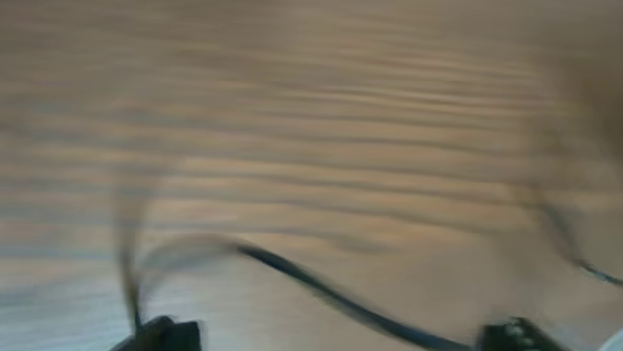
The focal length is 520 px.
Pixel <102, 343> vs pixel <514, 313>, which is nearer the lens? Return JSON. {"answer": "pixel <102, 343>"}
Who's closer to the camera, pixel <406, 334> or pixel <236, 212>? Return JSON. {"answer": "pixel <236, 212>"}
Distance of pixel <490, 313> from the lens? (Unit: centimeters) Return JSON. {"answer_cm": 33.6}
